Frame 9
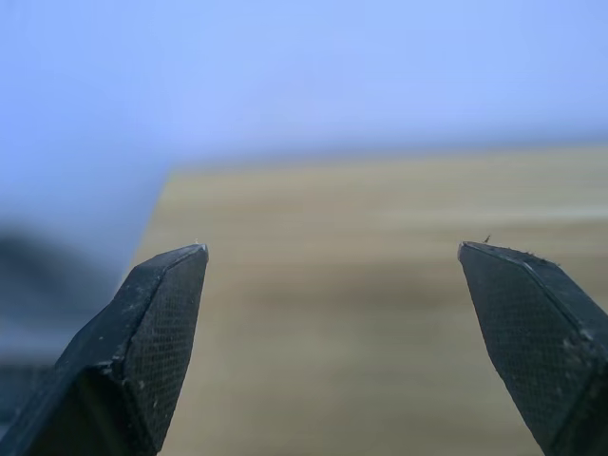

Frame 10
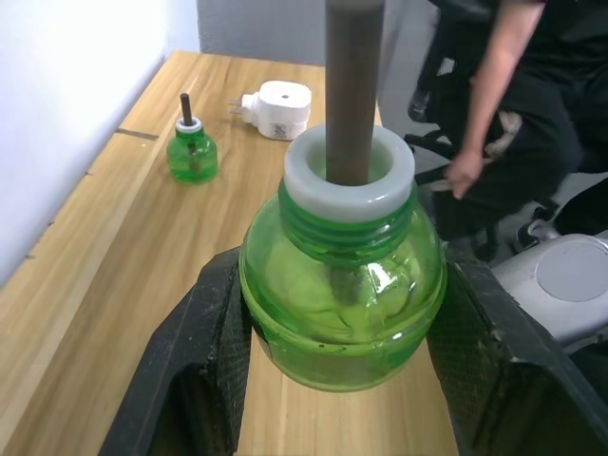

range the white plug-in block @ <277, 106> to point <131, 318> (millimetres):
199
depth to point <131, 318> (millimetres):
218
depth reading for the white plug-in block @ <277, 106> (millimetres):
315
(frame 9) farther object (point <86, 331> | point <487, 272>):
point <487, 272>
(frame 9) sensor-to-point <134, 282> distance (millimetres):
72
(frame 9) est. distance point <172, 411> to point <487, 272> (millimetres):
77
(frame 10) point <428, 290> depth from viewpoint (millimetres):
72
